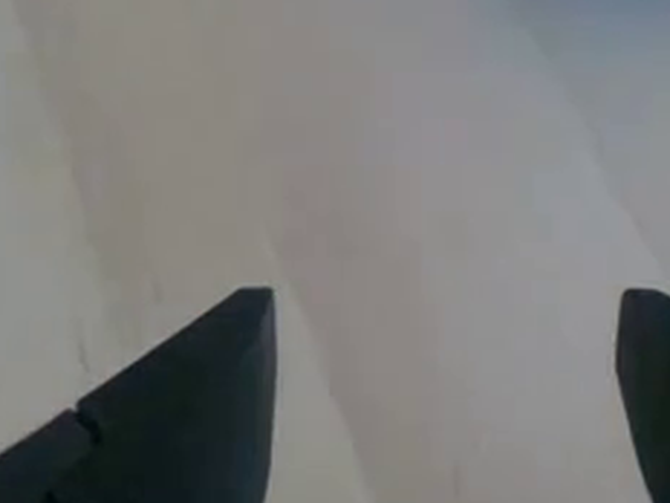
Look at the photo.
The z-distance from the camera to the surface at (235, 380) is 8 cm.
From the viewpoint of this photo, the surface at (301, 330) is 25 cm away.
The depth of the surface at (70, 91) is 28 cm.
